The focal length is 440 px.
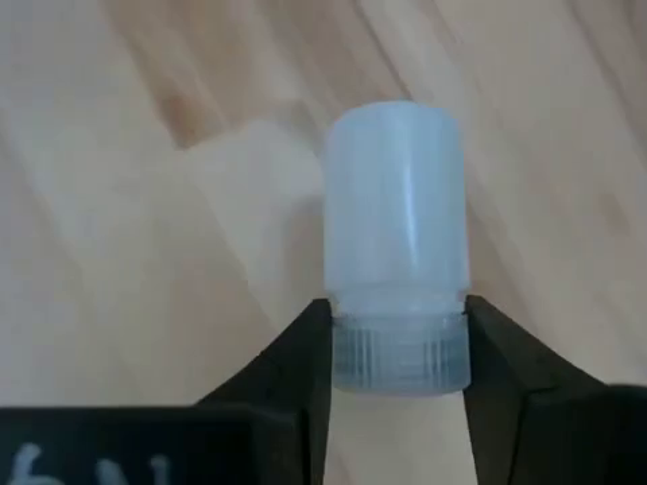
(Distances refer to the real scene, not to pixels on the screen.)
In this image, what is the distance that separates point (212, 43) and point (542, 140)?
11.9cm

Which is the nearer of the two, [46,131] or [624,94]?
[46,131]

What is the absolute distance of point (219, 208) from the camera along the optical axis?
138 millimetres

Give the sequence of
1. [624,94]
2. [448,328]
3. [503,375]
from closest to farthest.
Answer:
1. [503,375]
2. [448,328]
3. [624,94]

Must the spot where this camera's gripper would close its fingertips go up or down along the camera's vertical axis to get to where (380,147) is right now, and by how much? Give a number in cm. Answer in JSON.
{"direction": "up", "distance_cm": 4.0}

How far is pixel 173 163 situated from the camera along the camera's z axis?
0.138 m

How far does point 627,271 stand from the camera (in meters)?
0.151

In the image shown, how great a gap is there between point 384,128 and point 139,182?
81mm

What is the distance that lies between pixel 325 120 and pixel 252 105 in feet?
0.079

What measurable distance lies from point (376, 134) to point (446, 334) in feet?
0.151

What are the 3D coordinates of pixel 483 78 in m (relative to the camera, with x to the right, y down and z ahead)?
(0.057, -0.058, 0.154)

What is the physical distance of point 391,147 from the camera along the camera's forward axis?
96mm

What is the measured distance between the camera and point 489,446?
70 mm

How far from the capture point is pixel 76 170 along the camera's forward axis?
0.442 ft

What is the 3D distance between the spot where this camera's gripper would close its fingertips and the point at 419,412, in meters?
0.048

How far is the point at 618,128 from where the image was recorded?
0.157 m

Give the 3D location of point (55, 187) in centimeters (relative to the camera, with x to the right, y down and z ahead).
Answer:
(-8.0, -1.6, 13.4)

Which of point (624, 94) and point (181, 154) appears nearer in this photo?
point (181, 154)

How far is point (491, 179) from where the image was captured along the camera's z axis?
0.149 metres

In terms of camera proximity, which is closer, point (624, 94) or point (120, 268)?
point (120, 268)

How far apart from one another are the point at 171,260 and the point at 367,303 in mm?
70

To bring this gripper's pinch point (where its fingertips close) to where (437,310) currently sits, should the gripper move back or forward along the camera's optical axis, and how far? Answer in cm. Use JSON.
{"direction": "back", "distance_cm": 1.8}

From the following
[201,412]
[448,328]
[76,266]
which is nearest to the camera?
[201,412]

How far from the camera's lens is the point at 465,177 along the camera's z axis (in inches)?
5.84

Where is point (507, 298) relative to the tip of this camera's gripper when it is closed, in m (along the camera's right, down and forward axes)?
(0.048, 0.000, 0.036)

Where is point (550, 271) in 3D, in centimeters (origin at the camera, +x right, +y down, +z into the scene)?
(7.9, 1.0, 14.8)

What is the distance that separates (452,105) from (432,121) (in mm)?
60
